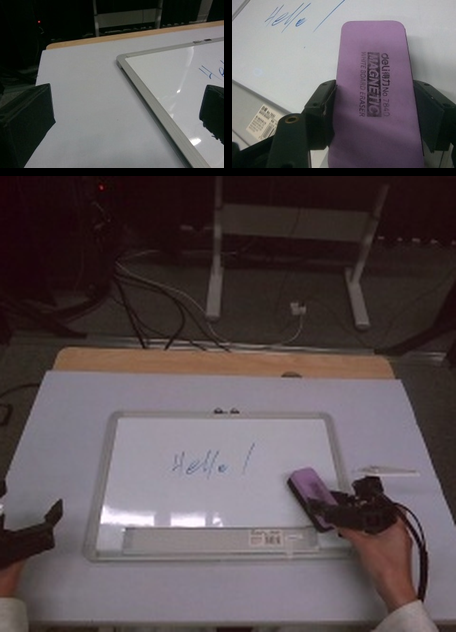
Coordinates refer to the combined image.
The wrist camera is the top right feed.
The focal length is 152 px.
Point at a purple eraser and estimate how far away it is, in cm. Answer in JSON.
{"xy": [375, 94], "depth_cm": 8.6}
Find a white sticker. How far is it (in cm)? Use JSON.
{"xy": [264, 121], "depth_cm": 15.9}
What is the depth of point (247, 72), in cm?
22.3
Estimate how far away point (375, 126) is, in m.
0.080
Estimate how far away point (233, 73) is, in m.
0.235
